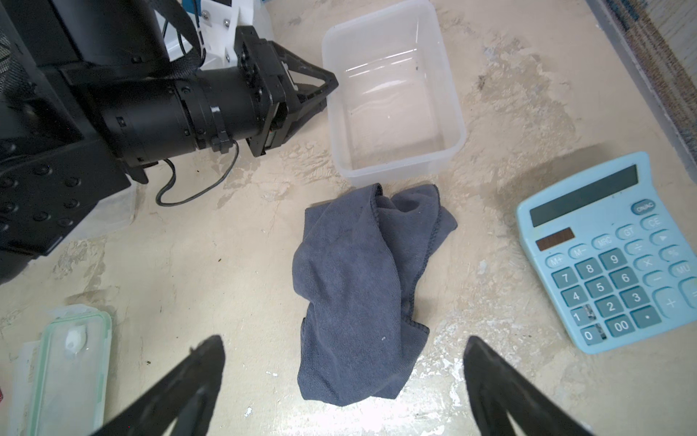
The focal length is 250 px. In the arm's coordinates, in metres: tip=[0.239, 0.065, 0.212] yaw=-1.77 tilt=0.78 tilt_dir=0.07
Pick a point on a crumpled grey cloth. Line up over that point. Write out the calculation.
Crumpled grey cloth: at (358, 286)
Spot straight below the gripper: (385, 319)
Offset right in the picture ≈ -0.027 m
Offset up in the picture ≈ 0.028 m
Picture right, in the arm's axes = (cos(yaw), sin(yaw)) = (cos(-1.77), sin(-1.77)) = (-0.198, -0.980)
Picture up, in the arm's axes = (-sin(yaw), cos(yaw)) = (0.980, -0.198)
Move = offset right × picture right + offset up × picture up = -0.027 × (-0.198, -0.980) + 0.028 × (0.980, -0.198) = (0.033, 0.021) m
Target = tip + move = (0.239, 0.065) + (0.033, 0.021) = (0.272, 0.086) m
Distance to move = √(0.033² + 0.021²) = 0.039 m
Lined up to begin with (within 0.02 m)? 0.039 ≥ 0.02, so no
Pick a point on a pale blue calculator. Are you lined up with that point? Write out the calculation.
Pale blue calculator: at (611, 249)
Spot straight below the gripper: (385, 319)
Offset right in the picture ≈ 0.217 m
Offset up in the picture ≈ 0.061 m
Picture right, in the arm's axes = (cos(yaw), sin(yaw)) = (cos(-1.77), sin(-1.77)) = (-0.198, -0.980)
Picture up, in the arm's axes = (-sin(yaw), cos(yaw)) = (0.980, -0.198)
Move = offset right × picture right + offset up × picture up = 0.217 × (-0.198, -0.980) + 0.061 × (0.980, -0.198) = (0.017, -0.225) m
Target = tip + move = (0.239, 0.065) + (0.017, -0.225) = (0.256, -0.160) m
Distance to move = √(0.017² + (-0.225)²) = 0.226 m
Lined up (within 0.02 m)? 0.226 ≥ 0.02, so no
